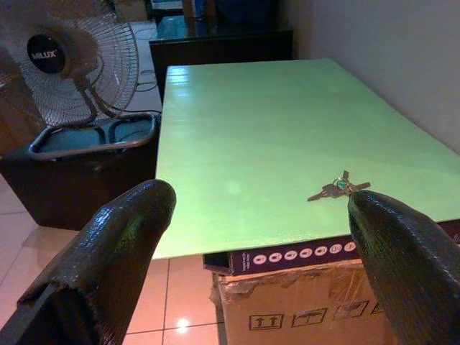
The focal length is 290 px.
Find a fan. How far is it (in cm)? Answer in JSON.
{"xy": [72, 49], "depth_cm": 75.8}
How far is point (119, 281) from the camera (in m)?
0.067
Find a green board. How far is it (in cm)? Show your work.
Location: (257, 134)
Edges: (158, 163), (443, 145)
Size in pixels = √((443 - 158)² + (163 - 145)²) = 286 px
Physical size ≈ 44.5 cm
Distance = focal length · physical size / size in pixels = 290 · 44.5 / 286 = 45.1 cm
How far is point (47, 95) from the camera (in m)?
0.828
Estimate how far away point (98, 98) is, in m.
0.908
